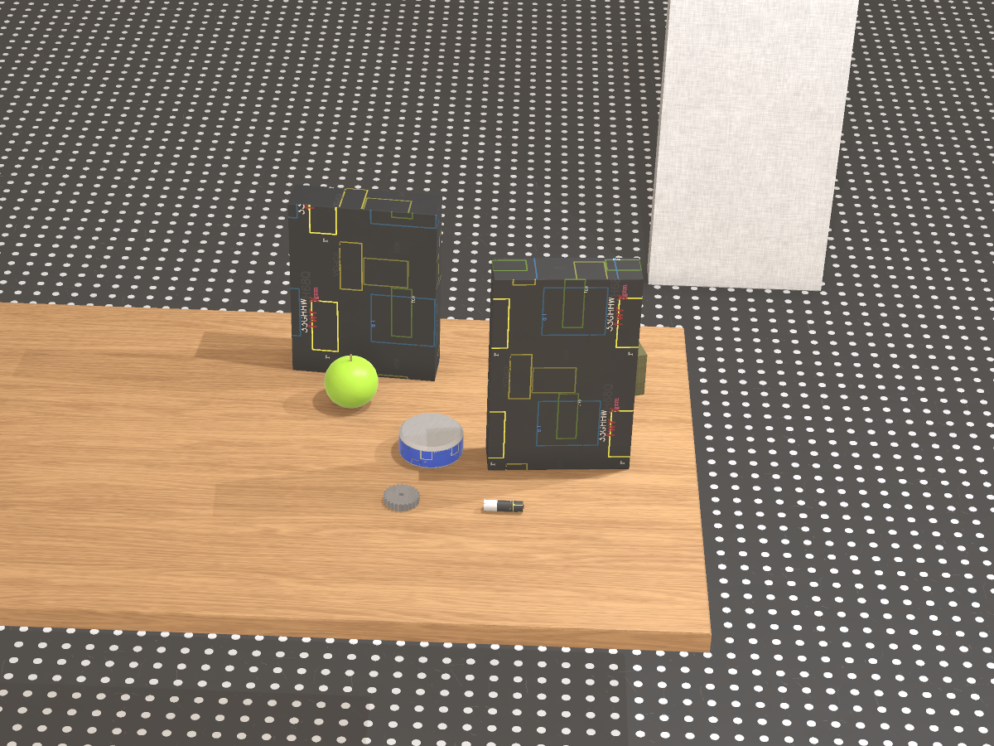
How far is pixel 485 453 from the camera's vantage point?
2806mm

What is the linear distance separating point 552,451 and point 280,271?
1.96 m

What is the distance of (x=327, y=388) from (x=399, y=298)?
0.15m

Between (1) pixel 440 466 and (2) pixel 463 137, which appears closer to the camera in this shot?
(1) pixel 440 466

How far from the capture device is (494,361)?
268.1 cm

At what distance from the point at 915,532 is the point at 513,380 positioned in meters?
1.45

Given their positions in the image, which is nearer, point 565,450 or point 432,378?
point 565,450

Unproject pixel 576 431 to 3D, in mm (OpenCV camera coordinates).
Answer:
(102, 75, 2748)

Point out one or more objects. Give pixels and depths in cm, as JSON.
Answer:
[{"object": "battery", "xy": [504, 506], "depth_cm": 269.3}, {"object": "box", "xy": [562, 362], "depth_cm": 268.8}]

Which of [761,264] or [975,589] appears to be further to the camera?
[761,264]

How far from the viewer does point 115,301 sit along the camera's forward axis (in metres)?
4.49

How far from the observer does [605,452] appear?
9.083ft

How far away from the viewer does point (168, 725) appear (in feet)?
11.23

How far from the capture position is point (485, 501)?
2696 millimetres

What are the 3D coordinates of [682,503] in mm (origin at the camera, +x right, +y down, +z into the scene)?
(238, 167, 2727)

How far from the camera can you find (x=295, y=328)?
292.0cm

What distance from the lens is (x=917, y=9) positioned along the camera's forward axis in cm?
588.4

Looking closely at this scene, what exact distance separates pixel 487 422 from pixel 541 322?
0.618 ft
